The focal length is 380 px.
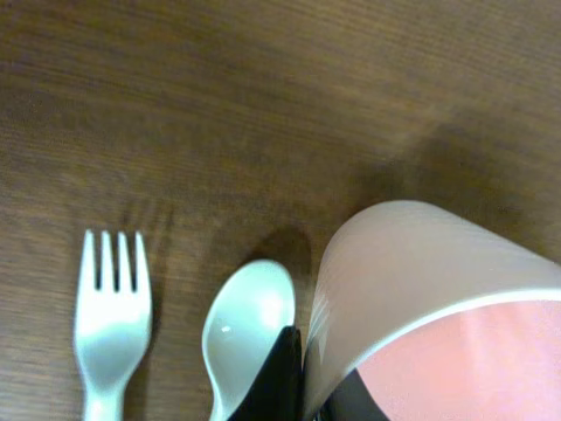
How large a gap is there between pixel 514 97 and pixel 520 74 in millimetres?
11

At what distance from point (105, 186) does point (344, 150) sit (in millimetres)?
93

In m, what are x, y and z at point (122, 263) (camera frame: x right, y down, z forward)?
(-0.059, 0.020, 0.146)

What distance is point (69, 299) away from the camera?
0.148m

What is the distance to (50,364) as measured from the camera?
0.149 m

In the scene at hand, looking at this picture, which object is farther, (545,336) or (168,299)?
(168,299)

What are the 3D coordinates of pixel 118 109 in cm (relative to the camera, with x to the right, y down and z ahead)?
(-6.0, -3.8, 14.7)

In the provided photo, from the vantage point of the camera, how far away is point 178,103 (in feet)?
0.488

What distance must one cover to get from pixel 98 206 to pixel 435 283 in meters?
0.124

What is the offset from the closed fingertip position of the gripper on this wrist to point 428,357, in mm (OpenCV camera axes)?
(50, 23, 47)

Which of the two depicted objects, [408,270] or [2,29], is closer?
[408,270]

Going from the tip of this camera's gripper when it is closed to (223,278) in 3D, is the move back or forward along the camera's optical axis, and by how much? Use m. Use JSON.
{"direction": "forward", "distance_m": 0.059}

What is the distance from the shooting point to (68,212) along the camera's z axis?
0.147 meters

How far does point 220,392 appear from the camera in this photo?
0.147 m

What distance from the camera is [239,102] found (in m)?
0.151

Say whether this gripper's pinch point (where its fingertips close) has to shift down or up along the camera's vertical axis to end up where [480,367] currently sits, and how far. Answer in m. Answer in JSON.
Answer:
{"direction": "down", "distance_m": 0.021}

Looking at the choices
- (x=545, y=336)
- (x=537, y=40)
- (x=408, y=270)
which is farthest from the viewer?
(x=537, y=40)

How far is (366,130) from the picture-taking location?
15.7cm

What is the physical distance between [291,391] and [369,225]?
8.5cm

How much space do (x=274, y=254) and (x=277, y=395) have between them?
95 millimetres

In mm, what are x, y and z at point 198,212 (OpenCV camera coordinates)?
(-32, 1, 152)

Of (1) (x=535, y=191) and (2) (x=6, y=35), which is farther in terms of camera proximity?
(1) (x=535, y=191)

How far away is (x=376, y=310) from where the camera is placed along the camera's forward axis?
0.254 ft

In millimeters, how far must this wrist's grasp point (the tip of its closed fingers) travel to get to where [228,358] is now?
63

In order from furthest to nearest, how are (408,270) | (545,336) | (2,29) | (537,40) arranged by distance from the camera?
(537,40)
(2,29)
(545,336)
(408,270)

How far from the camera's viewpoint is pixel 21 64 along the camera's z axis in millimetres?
142
